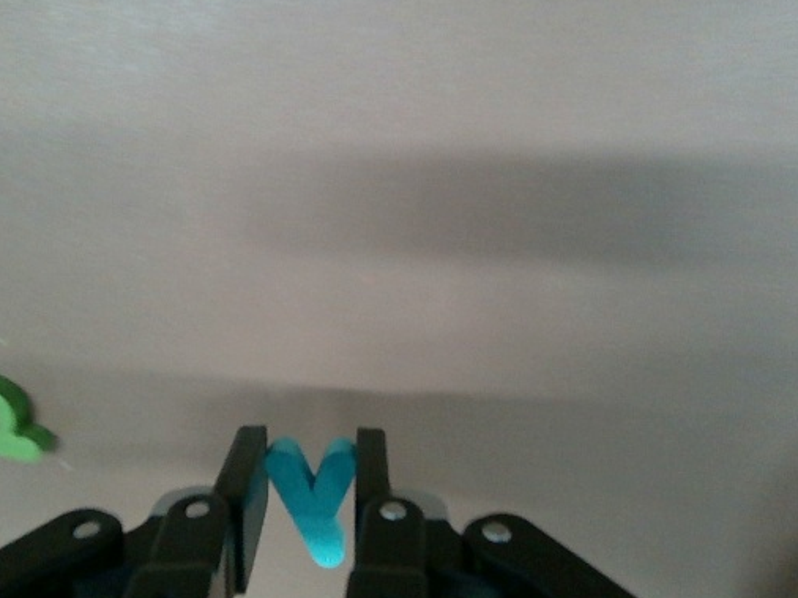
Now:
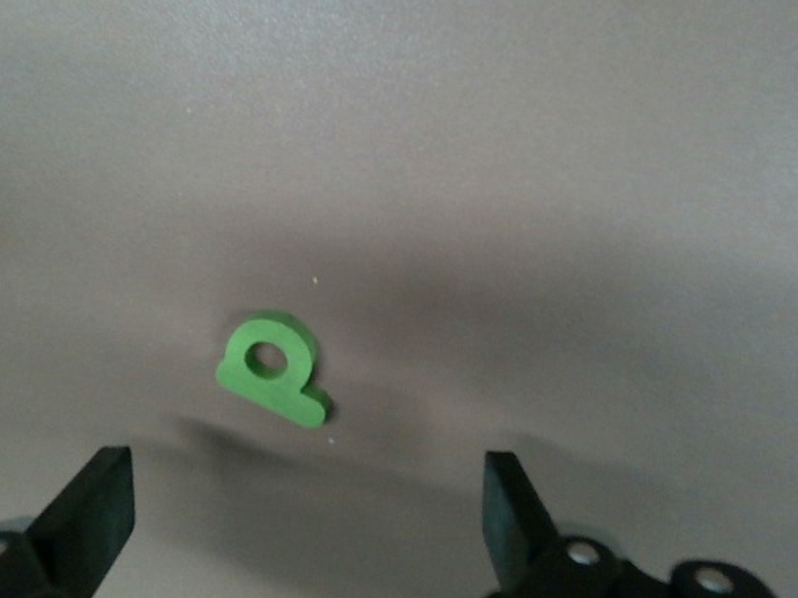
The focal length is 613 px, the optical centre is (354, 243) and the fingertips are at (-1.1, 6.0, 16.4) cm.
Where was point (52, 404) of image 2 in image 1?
out of view
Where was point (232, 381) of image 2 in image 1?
out of view
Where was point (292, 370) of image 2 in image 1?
[0, 419]
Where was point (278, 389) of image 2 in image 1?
out of view
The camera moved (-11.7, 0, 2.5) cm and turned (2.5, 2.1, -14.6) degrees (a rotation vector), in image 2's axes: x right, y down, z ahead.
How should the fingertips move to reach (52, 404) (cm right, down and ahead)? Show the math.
In image 1: out of view, so can't triangulate
Depth ~ 18.1 cm
Right of the camera = (x - centre x) * depth / focal length = (52 - 354) * 18.1 / 613 = -8.9 cm
Down from the camera = (y - centre y) * depth / focal length = (404 - 243) * 18.1 / 613 = 4.8 cm
Offset = (right, down, depth) - fingertips = (-8.9, 4.8, 18.1) - (-1.1, 6.0, 16.4) = (-7.8, -1.2, 1.7) cm
Is that point where the fingertips would close? no
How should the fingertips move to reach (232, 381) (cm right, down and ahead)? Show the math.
In image 1: out of view, so can't triangulate
Depth ~ 16.7 cm
Right of the camera = (x - centre x) * depth / focal length = (232 - 354) * 16.7 / 613 = -3.3 cm
Down from the camera = (y - centre y) * depth / focal length = (381 - 243) * 16.7 / 613 = 3.8 cm
Offset = (right, down, depth) - fingertips = (-3.3, 3.8, 16.7) - (-1.1, 6.0, 16.4) = (-2.2, -2.2, 0.3) cm
Is that point where the fingertips would close? no
